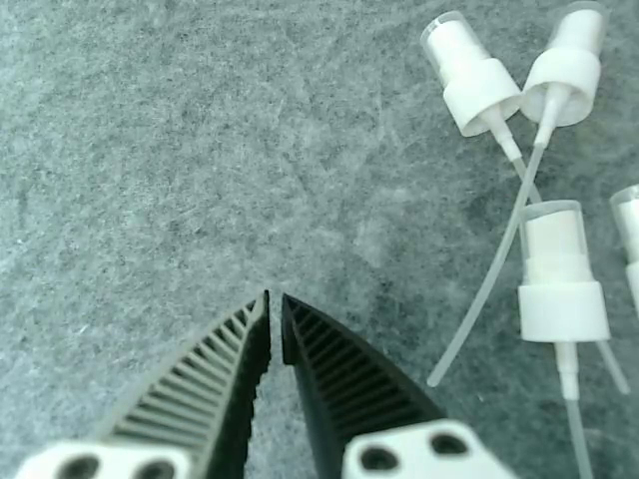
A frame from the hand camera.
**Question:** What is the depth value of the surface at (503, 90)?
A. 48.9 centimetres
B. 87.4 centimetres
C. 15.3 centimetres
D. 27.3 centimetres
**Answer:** C.

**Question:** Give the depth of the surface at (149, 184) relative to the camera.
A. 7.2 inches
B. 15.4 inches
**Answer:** A.

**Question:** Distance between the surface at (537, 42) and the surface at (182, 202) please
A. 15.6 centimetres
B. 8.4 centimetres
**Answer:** A.

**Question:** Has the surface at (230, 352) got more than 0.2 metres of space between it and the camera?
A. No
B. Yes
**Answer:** A.

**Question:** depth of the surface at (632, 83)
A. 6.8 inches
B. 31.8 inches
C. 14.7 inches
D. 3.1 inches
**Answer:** A.

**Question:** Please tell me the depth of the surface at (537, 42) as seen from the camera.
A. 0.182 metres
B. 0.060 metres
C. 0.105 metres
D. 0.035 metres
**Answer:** A.

